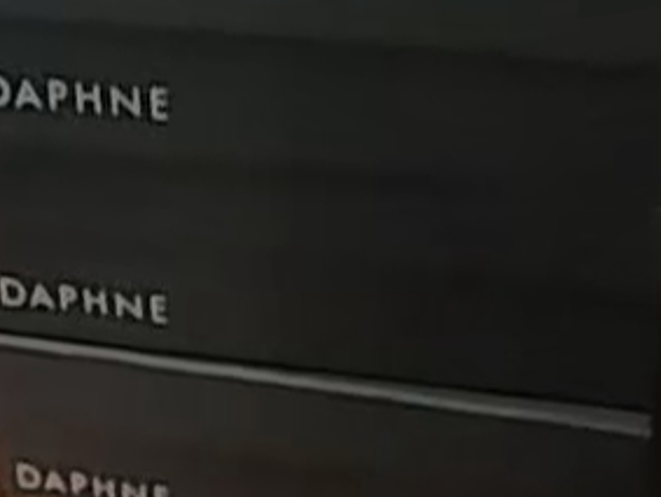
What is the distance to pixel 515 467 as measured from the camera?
26.26 inches

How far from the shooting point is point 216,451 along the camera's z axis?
0.701 m

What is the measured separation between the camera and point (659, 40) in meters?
0.575

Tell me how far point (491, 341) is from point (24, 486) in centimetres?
23.5

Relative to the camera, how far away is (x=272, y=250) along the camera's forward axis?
2.125 feet

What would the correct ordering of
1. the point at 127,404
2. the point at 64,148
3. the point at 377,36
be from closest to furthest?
the point at 377,36, the point at 64,148, the point at 127,404

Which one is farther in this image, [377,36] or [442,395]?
[442,395]

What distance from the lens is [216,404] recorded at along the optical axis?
2.267 feet

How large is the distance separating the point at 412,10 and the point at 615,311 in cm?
14.2

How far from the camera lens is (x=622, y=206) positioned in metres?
0.603

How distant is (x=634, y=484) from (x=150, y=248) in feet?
0.714

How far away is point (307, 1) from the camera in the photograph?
1.897 ft

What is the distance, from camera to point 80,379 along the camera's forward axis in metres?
0.706

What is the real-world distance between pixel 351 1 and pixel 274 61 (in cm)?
3.9

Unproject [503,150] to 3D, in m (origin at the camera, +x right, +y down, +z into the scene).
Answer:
(0.062, -0.035, 0.597)

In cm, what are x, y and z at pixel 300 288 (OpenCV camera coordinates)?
(-1.2, 1.5, 65.0)

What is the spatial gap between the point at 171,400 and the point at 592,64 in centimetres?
23.4

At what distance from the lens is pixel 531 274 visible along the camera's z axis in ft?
2.006

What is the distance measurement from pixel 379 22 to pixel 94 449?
0.249 meters

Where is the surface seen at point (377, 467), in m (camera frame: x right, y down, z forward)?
(0.019, 0.088, 0.671)

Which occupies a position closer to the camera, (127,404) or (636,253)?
(636,253)

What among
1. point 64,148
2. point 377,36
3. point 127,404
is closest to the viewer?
point 377,36
